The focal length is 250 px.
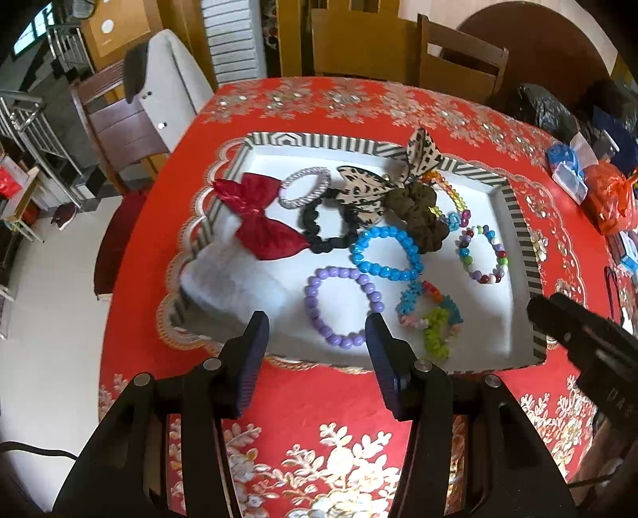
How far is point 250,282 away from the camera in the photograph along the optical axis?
175mm

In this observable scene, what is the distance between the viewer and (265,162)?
0.27 metres

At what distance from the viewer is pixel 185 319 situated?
0.17 meters

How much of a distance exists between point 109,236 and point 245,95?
25.37 inches

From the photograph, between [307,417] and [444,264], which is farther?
[444,264]

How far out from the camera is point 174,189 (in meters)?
0.26

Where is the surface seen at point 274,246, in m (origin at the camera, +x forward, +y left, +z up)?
(0.205, 0.035, 0.012)

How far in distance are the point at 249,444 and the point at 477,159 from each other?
45.3 centimetres

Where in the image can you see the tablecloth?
[319,403]

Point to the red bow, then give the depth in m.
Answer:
(261,221), 0.212 m

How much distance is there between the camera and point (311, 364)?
0.18 m

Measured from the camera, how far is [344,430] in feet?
0.51

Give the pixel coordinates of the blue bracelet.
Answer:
(386, 253)

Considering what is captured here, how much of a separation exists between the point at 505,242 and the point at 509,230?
17 mm

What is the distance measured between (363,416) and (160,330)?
191mm

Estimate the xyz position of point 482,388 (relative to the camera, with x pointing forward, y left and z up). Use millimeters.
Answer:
(61, -57, -44)

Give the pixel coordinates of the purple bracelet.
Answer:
(342, 306)

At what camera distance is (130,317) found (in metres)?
0.19

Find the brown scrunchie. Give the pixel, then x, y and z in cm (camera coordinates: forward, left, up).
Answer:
[421,217], at (20.8, -9.6, 3.9)

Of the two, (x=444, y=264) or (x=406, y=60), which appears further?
(x=406, y=60)

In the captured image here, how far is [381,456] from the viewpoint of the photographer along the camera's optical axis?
0.14m

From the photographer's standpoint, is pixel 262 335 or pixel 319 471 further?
pixel 319 471
